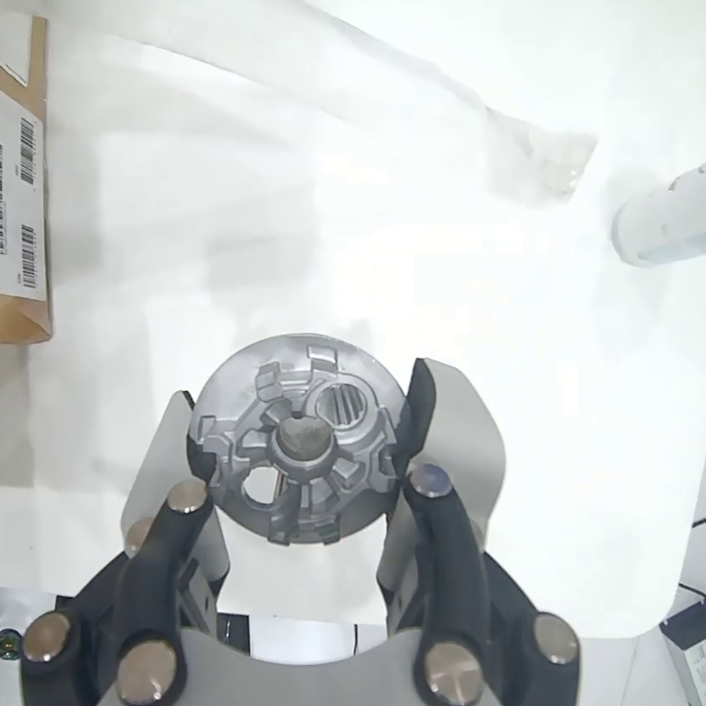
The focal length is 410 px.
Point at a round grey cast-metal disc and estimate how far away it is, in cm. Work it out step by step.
Location: (303, 406)
Endpoints: (281, 542), (309, 335)
Size in pixels = √((309 - 281)² + (542 - 335)²) = 209 px
True size ≈ 5.4 cm
Distance = focal length × true size / size in pixels = 410 × 5.4 / 209 = 10.6 cm
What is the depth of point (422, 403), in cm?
10.1
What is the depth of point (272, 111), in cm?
21.9
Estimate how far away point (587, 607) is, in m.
0.243
